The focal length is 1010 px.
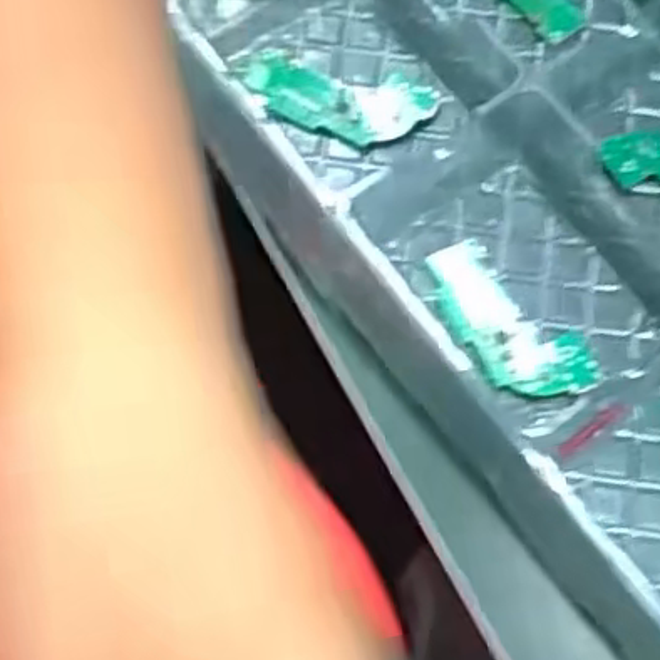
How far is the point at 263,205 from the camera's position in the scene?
0.326 meters

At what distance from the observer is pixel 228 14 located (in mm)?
370

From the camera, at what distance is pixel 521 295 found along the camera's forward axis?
0.321m

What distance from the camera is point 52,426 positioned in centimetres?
15.3

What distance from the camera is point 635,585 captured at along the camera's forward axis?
0.839ft

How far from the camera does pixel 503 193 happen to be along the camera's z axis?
1.094 ft

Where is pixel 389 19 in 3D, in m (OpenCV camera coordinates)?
(0.022, -0.109, 0.361)

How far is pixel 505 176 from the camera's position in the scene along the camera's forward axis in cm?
33.4

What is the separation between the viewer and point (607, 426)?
0.301 metres

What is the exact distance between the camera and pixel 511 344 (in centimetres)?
31.1

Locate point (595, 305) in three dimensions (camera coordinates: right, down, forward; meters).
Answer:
(0.085, -0.008, 0.317)
